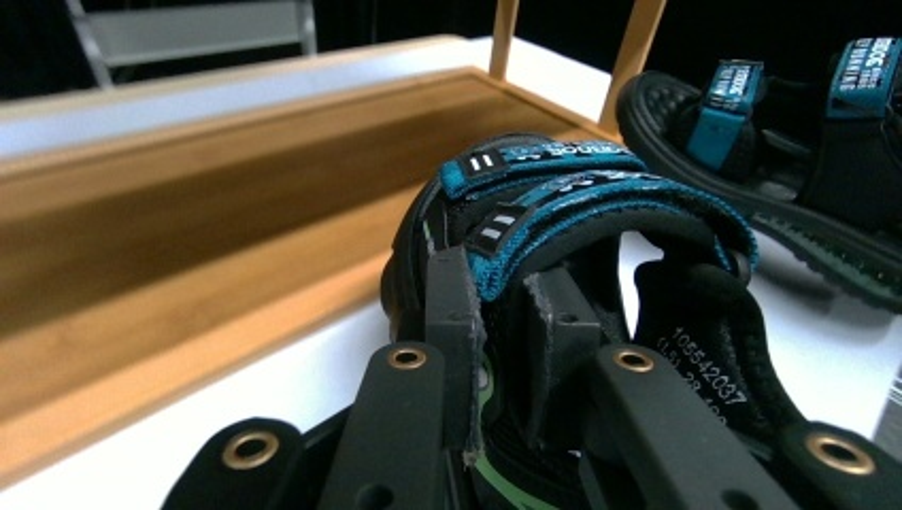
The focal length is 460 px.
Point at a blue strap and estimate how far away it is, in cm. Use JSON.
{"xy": [724, 113], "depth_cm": 23.6}
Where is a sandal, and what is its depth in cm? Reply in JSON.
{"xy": [796, 162], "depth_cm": 23.9}
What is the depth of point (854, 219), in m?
0.218
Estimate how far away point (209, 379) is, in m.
0.188
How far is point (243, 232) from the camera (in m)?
0.259
